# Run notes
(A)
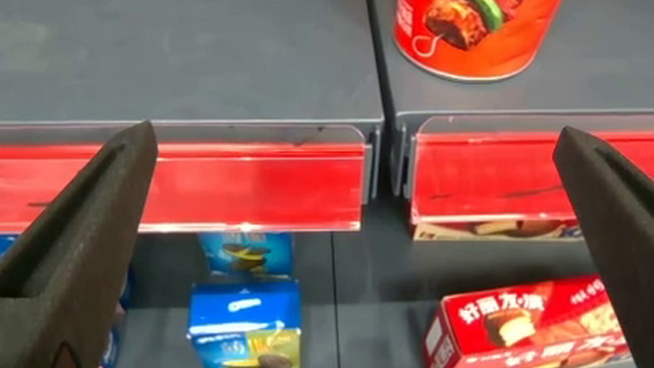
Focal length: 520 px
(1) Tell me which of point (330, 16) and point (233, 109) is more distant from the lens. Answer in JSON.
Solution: {"value": "point (330, 16)"}
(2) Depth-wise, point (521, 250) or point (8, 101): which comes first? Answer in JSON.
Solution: {"value": "point (8, 101)"}
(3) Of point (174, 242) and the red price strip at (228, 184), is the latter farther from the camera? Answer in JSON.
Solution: {"value": false}
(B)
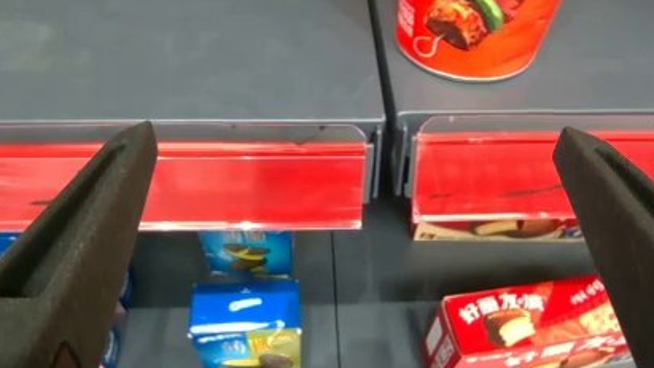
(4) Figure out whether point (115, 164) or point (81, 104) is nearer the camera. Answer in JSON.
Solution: {"value": "point (115, 164)"}
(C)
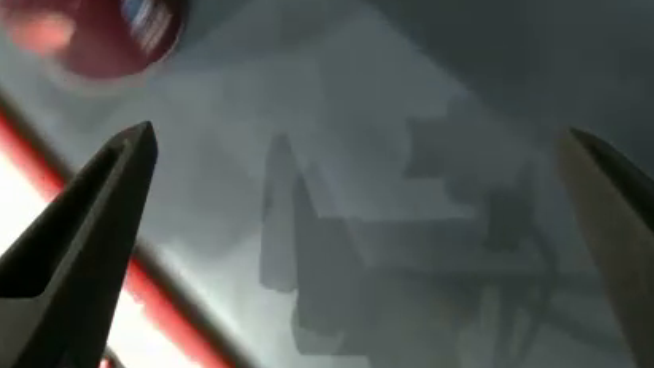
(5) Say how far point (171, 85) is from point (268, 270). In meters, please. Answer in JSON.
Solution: {"value_m": 0.092}
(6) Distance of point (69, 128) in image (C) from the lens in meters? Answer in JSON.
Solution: {"value_m": 0.224}
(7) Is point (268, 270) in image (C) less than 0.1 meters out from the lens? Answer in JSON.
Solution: {"value": false}
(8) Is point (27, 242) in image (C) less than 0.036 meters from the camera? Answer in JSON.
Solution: {"value": false}
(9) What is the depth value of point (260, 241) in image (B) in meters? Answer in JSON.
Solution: {"value_m": 0.528}
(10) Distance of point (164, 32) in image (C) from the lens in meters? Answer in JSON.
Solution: {"value_m": 0.224}
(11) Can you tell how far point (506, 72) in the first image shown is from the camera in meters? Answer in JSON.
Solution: {"value_m": 0.220}
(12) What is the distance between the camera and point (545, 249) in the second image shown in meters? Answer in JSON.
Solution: {"value_m": 0.615}
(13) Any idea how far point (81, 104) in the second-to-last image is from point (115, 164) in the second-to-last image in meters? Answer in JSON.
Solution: {"value_m": 0.131}
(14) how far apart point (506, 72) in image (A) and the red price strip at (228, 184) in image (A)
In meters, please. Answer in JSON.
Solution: {"value_m": 0.127}
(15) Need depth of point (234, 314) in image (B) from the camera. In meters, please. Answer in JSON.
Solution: {"value_m": 0.450}
